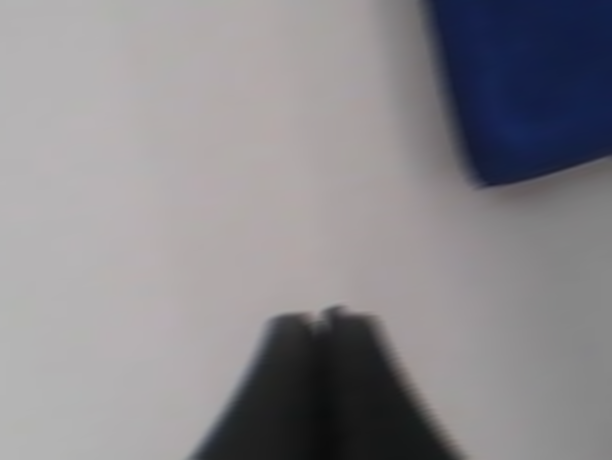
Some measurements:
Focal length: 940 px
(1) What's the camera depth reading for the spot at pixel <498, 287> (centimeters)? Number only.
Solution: 29.9
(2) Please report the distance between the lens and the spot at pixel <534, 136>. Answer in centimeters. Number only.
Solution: 28.2
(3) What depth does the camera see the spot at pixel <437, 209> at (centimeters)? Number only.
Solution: 29.4
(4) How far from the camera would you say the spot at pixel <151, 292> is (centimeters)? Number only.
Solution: 27.7
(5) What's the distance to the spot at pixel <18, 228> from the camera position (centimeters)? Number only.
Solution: 26.8
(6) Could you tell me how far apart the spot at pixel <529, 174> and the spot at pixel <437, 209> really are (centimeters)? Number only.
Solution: 3.0
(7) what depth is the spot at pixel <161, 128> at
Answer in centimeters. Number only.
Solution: 27.5
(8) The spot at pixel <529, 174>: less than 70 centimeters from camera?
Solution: yes
